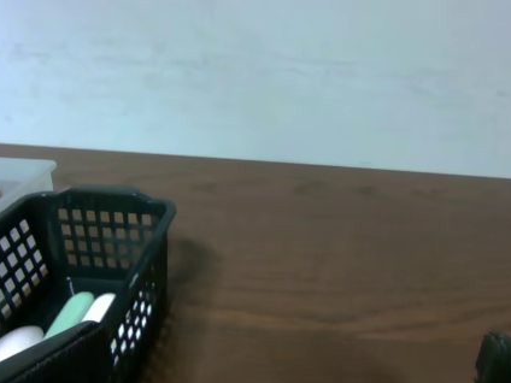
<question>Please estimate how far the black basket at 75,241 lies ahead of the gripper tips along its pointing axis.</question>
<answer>23.0 centimeters</answer>
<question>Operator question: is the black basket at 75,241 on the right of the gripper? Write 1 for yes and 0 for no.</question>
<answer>0</answer>
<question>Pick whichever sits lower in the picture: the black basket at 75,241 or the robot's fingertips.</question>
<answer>the robot's fingertips</answer>
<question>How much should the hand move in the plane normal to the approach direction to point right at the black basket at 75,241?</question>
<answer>19.2 centimeters left; 9.3 centimeters down</answer>
